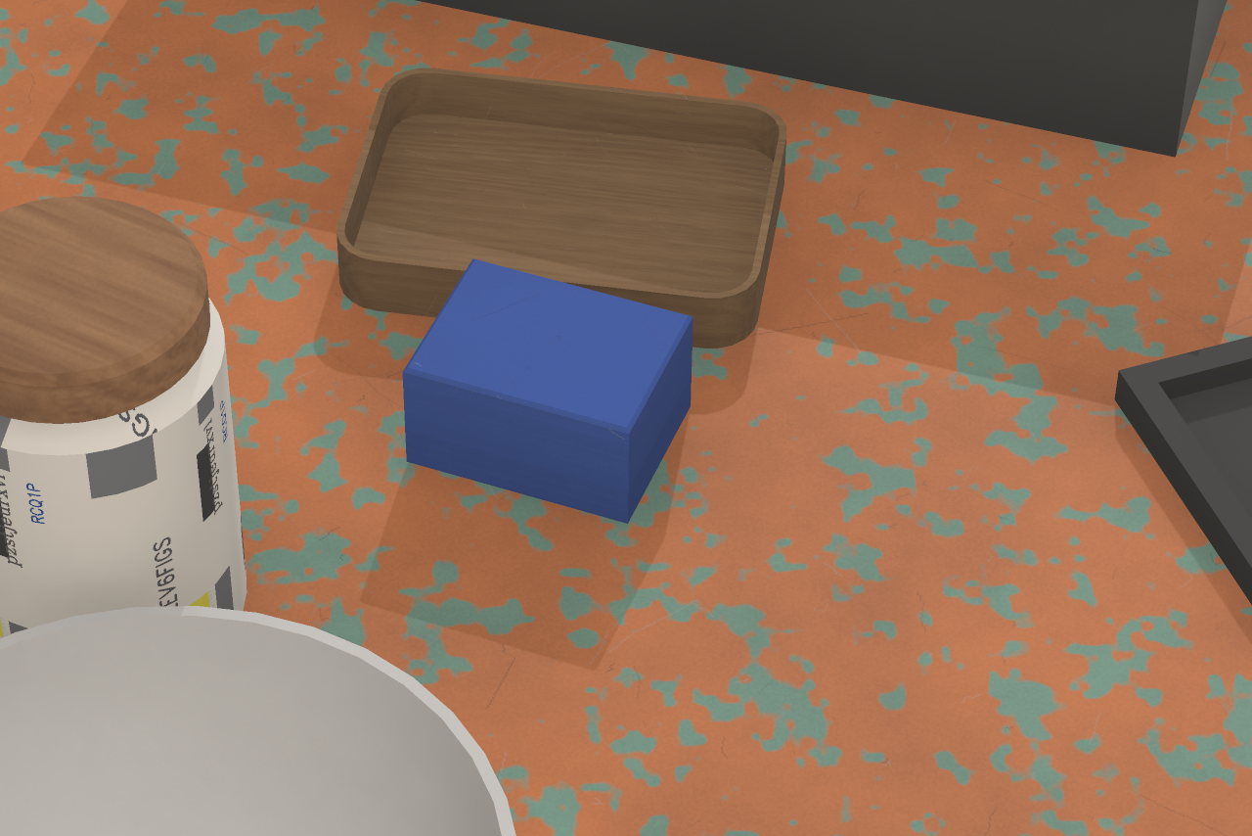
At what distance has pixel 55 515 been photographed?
815 mm

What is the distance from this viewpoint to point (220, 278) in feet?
3.186

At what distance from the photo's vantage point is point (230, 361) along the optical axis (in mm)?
948

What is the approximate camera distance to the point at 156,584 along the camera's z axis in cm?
83.7

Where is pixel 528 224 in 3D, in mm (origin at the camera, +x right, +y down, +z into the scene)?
(-26, -52, 983)

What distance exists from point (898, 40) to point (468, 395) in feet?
0.622

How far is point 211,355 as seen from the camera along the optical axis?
822 millimetres

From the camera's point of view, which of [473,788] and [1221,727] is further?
[1221,727]

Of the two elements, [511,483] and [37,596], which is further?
[511,483]

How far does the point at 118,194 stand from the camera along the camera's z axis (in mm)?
995

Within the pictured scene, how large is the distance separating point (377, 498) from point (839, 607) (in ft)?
0.389

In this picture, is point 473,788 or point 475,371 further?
point 475,371

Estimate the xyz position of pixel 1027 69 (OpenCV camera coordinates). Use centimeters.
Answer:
(11.0, -9.5, 100.6)

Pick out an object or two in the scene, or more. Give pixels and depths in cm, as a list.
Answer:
- block (548, 390): 89.4 cm
- tray (564, 195): 99.2 cm

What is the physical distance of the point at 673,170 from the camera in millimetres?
999

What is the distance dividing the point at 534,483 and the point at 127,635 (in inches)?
5.02

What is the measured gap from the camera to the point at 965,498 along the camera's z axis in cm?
91.5

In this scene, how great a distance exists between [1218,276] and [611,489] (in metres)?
0.185
